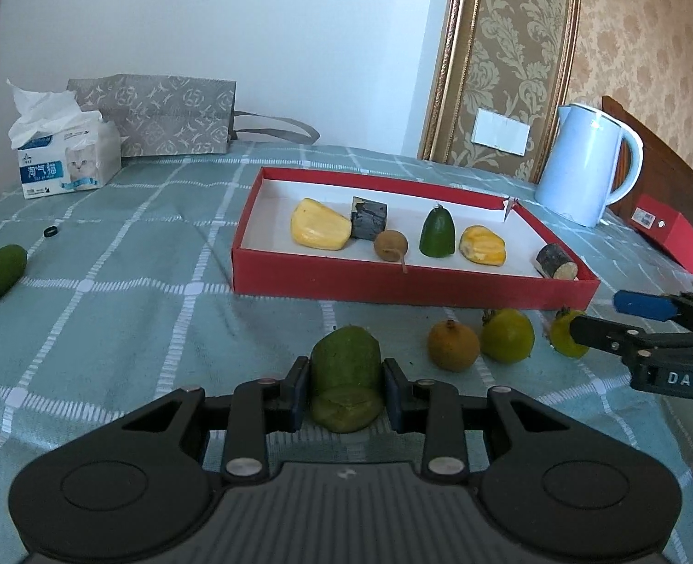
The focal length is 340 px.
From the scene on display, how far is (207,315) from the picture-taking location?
197 mm

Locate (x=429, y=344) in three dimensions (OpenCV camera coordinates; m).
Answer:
(0.048, 0.036, 0.193)

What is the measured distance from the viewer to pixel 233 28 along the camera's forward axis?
0.593m

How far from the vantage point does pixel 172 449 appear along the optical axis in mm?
60

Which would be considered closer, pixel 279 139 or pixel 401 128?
pixel 279 139

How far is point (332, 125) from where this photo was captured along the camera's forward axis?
0.772m

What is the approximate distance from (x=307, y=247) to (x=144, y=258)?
13.4cm

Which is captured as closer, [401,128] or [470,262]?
[470,262]

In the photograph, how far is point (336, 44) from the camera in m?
0.662

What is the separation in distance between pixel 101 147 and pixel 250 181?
0.203 m

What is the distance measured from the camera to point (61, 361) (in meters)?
0.141

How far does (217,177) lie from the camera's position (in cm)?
40.4

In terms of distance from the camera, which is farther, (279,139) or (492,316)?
(279,139)

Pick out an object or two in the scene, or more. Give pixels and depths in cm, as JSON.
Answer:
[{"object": "green fruit", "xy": [345, 368], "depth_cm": 13.2}, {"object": "counter", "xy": [119, 336], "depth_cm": 16.7}]

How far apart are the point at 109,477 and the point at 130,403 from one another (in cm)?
10.6

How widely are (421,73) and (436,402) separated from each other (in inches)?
33.09

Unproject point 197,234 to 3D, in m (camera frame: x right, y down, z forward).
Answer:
(-0.129, -0.041, 0.276)

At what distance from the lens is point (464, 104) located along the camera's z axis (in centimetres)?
70.4
